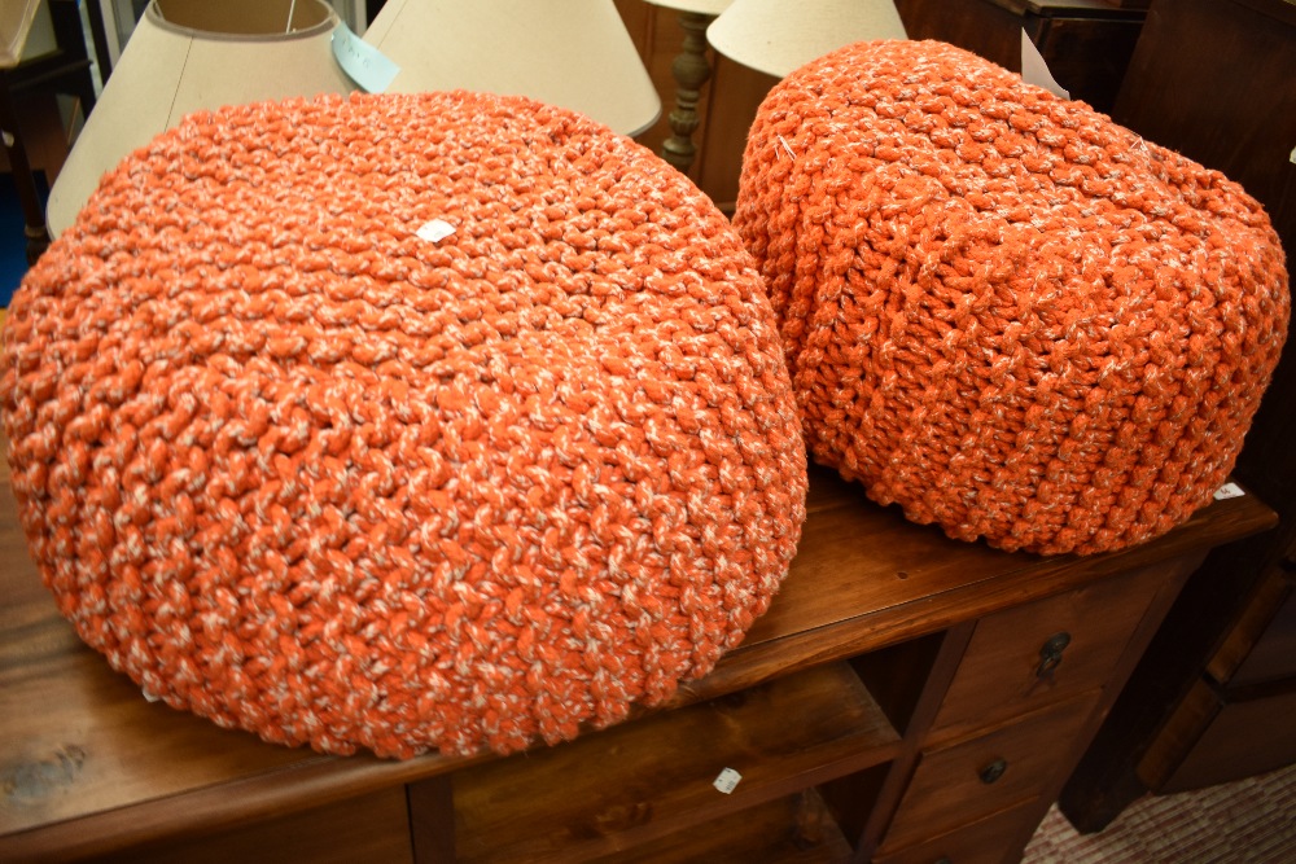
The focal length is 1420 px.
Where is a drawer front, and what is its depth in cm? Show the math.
Pixel: (1045, 650)
Endpoints: (933, 726), (1167, 575)
Span in pixels = √((1167 − 933)² + (726 − 575)²) = 278 px
Real span ≈ 22.4 cm
Depth = focal length × real span ÷ span in pixels = 1420 × 22.4 ÷ 278 = 114.4 cm
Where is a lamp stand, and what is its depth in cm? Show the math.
Pixel: (687, 90)
Endpoints: (679, 170), (697, 13)
Span in pixels = √((697 − 679)² + (170 − 13)²) = 158 px
Real span ≈ 16.1 cm
Depth = focal length × real span ÷ span in pixels = 1420 × 16.1 ÷ 158 = 144.7 cm
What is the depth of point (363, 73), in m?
1.065
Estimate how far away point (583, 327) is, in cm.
87.0
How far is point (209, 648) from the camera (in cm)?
82.0
